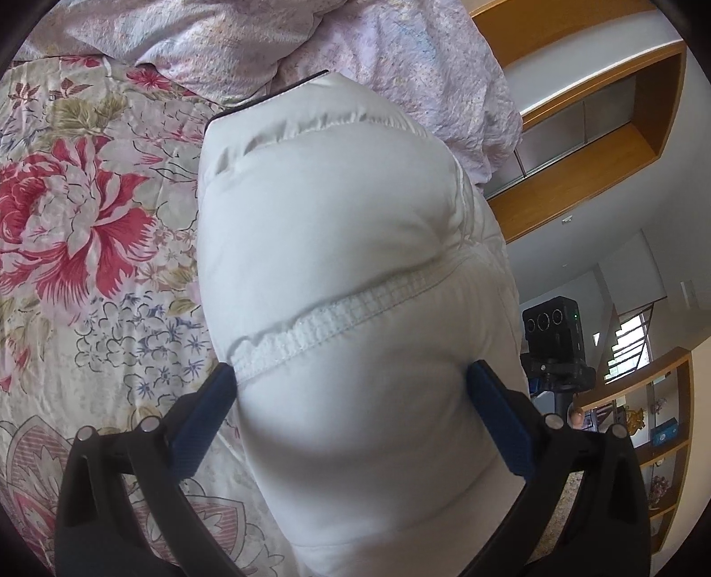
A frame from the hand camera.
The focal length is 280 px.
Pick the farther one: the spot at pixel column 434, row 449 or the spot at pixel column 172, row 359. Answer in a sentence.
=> Of the spot at pixel column 434, row 449 and the spot at pixel column 172, row 359, the camera is farther from the spot at pixel column 172, row 359.
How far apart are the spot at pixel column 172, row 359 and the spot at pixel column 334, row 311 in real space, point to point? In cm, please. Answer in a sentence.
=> The distance separating the spot at pixel column 172, row 359 and the spot at pixel column 334, row 311 is roughly 8.6cm.
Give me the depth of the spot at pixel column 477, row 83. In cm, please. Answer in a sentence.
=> As far as I can tell, the spot at pixel column 477, row 83 is 31.5cm from the camera.
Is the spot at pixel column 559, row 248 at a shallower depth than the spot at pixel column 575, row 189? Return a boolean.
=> False
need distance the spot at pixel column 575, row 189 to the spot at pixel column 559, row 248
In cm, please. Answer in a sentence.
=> The segment joining the spot at pixel column 575, row 189 and the spot at pixel column 559, row 248 has a length of 83.8cm.
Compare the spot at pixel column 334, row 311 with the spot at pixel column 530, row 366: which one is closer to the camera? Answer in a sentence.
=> In the depth comparison of the spot at pixel column 334, row 311 and the spot at pixel column 530, row 366, the closer one is the spot at pixel column 334, row 311.
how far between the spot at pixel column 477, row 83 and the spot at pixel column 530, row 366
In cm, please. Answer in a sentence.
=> The direct distance between the spot at pixel column 477, row 83 and the spot at pixel column 530, row 366 works out to 41.4cm.
